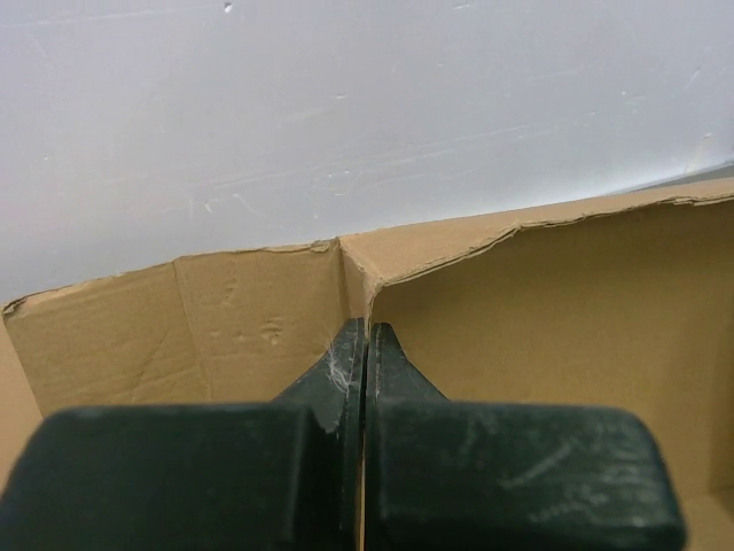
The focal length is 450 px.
- The spot at pixel column 68, row 138 and the spot at pixel column 60, row 173: distance in mm?
- ~30 millimetres
- The spot at pixel column 559, row 87 and the spot at pixel column 296, row 198: distance in mm?
- ~295 millimetres
- The spot at pixel column 289, row 189 and the spot at pixel column 319, row 56: distance in mm?
- ~117 millimetres
- Does the spot at pixel column 296, row 198 fall at a range of less than 250 millimetres from the camera?
- no
- camera to the spot at pixel column 289, row 189 distance pls
[mm]
- ~420 millimetres
- closer to camera: the spot at pixel column 559, row 87 or the spot at pixel column 68, row 138?
- the spot at pixel column 68, row 138
